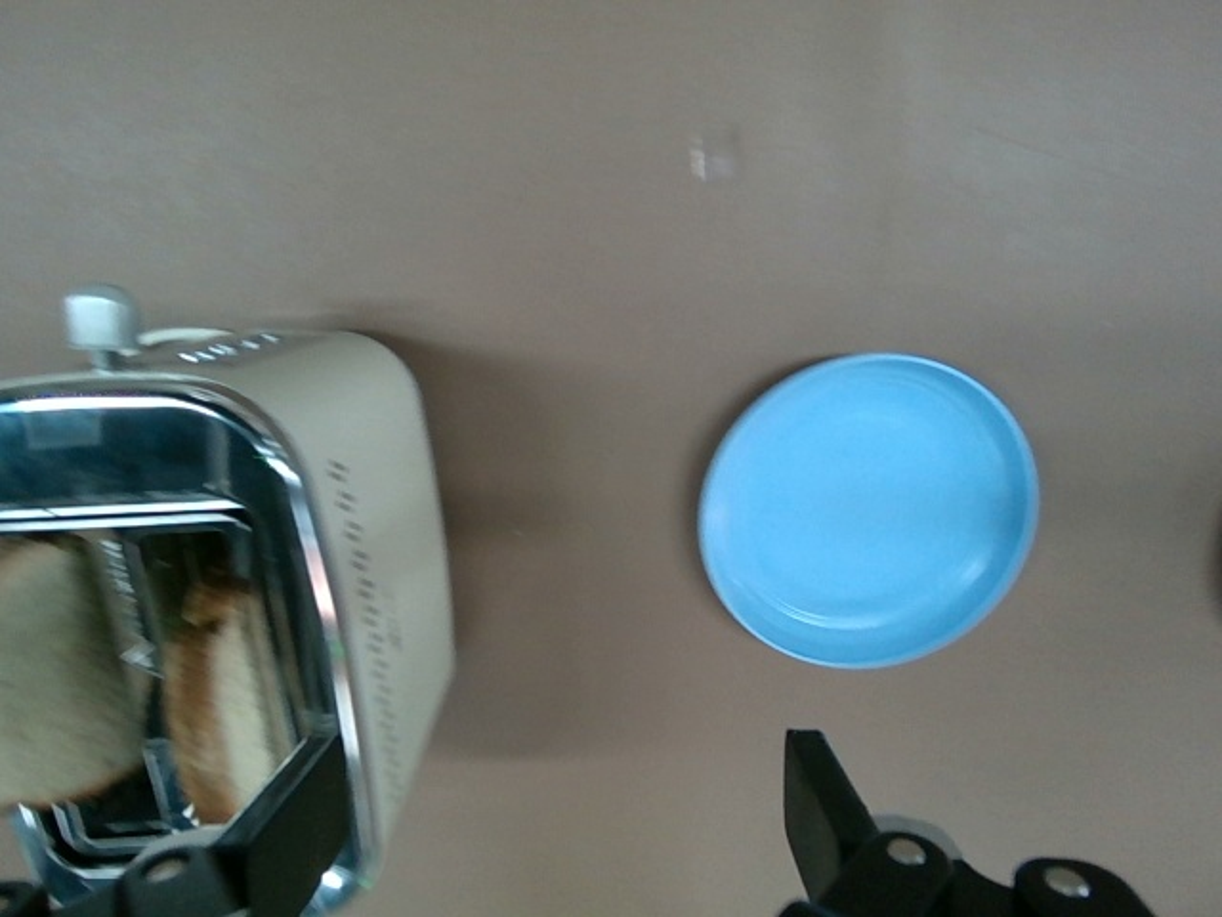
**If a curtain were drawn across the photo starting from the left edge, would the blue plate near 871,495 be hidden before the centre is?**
no

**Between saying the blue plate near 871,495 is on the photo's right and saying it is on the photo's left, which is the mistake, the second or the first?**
the second

